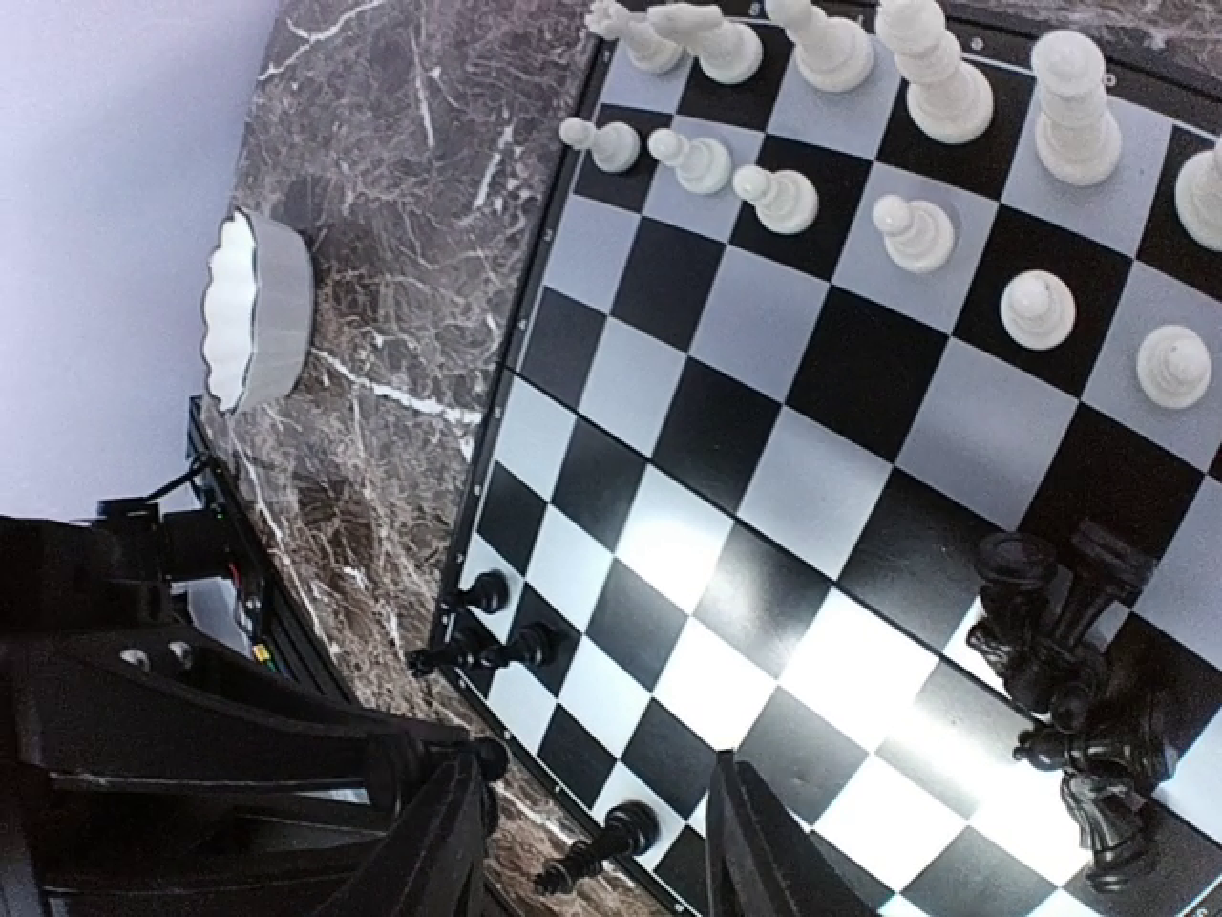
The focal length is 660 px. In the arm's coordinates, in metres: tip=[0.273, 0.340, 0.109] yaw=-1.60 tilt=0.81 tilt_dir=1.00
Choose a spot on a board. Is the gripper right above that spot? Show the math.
Board: at (757, 444)
Spot straight below the gripper: (812, 651)
Error right in the image ≈ -0.016 m
Error up in the image ≈ 0.051 m
Image right, in the arm's axes = (cos(yaw), sin(yaw)) = (cos(-1.60), sin(-1.60)) = (-0.029, -1.000)
Image up, in the arm's axes = (-sin(yaw), cos(yaw)) = (1.000, -0.029)
Move = error right × image right + error up × image up = -0.016 × (-0.029, -1.000) + 0.051 × (1.000, -0.029) = (0.051, 0.015) m
New position = tip + move = (0.273, 0.340) + (0.051, 0.015) = (0.324, 0.355) m
Length of the move = √(0.051² + 0.015²) = 0.053 m
Lined up (within 0.02 m)? 0.053 ≥ 0.02, so no
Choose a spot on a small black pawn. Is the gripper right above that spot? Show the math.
Small black pawn: at (631, 831)
Spot straight below the gripper: (812, 651)
Error right in the image ≈ -0.053 m
Error up in the image ≈ -0.076 m
Image right, in the arm's axes = (cos(yaw), sin(yaw)) = (cos(-1.60), sin(-1.60)) = (-0.029, -1.000)
Image up, in the arm's axes = (-sin(yaw), cos(yaw)) = (1.000, -0.029)
Move = error right × image right + error up × image up = -0.053 × (-0.029, -1.000) + (-0.076) × (1.000, -0.029) = (-0.074, 0.055) m
New position = tip + move = (0.273, 0.340) + (-0.074, 0.055) = (0.199, 0.395) m
Length of the move = √((-0.074)² + 0.055²) = 0.092 m
Lined up (within 0.02 m)? 0.092 ≥ 0.02, so no
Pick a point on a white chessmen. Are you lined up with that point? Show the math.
White chessmen: at (833, 48)
Spot straight below the gripper: (812, 651)
Error right in the image ≈ 0.016 m
Error up in the image ≈ 0.144 m
Image right, in the arm's axes = (cos(yaw), sin(yaw)) = (cos(-1.60), sin(-1.60)) = (-0.029, -1.000)
Image up, in the arm's axes = (-sin(yaw), cos(yaw)) = (1.000, -0.029)
Move = error right × image right + error up × image up = 0.016 × (-0.029, -1.000) + 0.144 × (1.000, -0.029) = (0.144, -0.020) m
New position = tip + move = (0.273, 0.340) + (0.144, -0.020) = (0.417, 0.320) m
Length of the move = √(0.144² + (-0.020)²) = 0.145 m
Lined up (within 0.02 m)? 0.145 ≥ 0.02, so no
